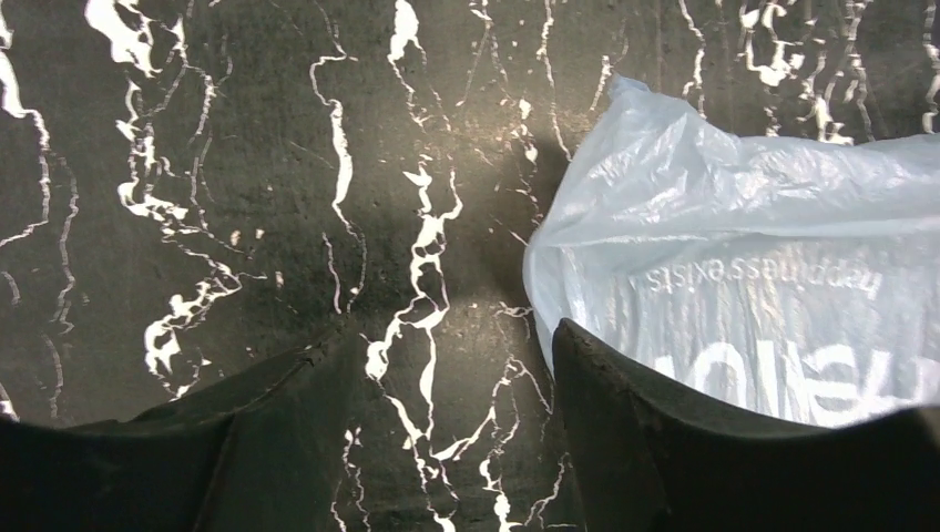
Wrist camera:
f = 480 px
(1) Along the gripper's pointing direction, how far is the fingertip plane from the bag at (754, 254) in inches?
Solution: 2.4
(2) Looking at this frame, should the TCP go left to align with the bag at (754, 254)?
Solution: no
